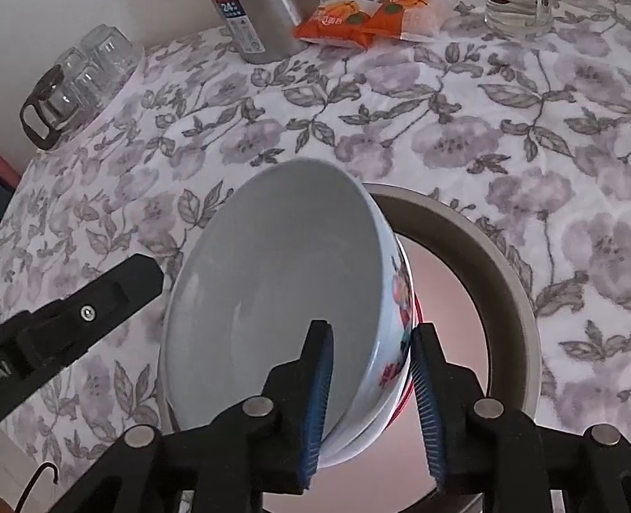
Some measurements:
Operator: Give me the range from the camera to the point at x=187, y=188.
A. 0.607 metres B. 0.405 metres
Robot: B
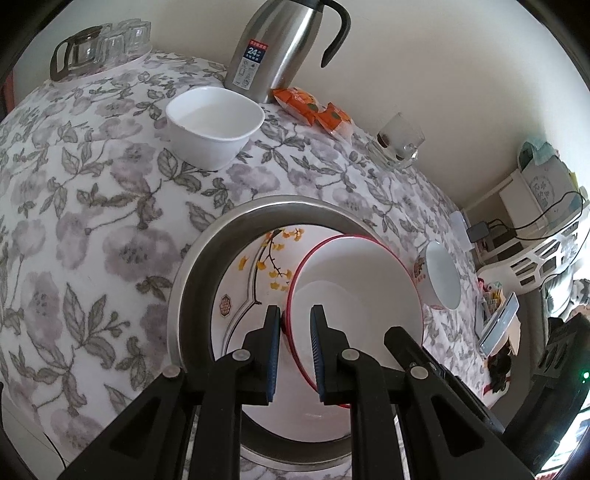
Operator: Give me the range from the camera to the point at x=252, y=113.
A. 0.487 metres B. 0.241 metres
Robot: B
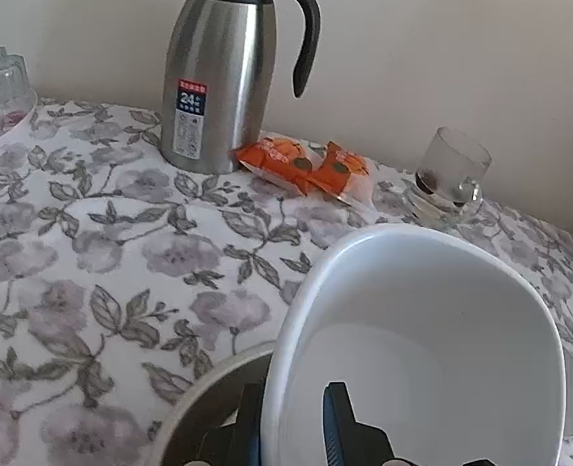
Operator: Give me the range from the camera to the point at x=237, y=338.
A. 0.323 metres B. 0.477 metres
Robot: A
